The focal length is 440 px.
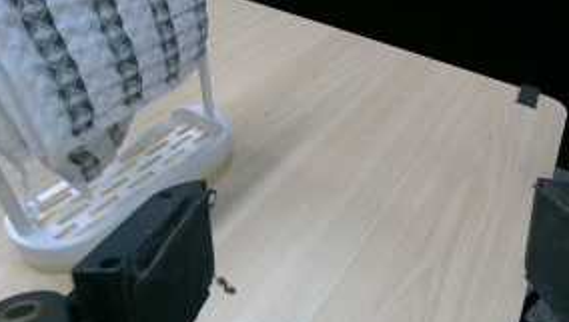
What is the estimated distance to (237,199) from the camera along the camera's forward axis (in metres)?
0.325

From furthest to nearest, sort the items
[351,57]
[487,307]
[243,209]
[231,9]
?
[231,9], [351,57], [243,209], [487,307]

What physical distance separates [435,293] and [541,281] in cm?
18.9

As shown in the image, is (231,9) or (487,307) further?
(231,9)

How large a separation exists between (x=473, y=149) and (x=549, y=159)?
0.229ft

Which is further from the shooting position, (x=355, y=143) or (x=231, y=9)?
(x=231, y=9)

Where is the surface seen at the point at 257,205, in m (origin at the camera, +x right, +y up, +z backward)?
(-0.019, -0.032, -0.320)

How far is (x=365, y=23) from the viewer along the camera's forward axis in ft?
3.714

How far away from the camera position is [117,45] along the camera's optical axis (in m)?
0.231

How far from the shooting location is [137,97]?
0.822 ft

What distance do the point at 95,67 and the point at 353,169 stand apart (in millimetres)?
204

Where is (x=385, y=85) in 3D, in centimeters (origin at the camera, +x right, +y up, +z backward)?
(10.9, 8.2, -46.1)

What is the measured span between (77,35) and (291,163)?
18.8 cm

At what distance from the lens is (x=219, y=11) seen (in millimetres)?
596

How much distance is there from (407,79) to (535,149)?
0.513 ft

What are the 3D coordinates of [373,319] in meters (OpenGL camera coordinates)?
(0.052, -0.093, -0.248)

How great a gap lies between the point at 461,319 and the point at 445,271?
0.115ft

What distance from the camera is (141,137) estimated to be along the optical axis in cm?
35.7

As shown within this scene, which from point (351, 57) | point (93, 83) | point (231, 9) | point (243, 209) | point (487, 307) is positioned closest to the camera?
point (93, 83)

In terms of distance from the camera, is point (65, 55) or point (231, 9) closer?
point (65, 55)

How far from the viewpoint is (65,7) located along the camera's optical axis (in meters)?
0.204

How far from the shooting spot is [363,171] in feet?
1.149

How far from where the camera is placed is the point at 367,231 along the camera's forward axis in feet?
0.987
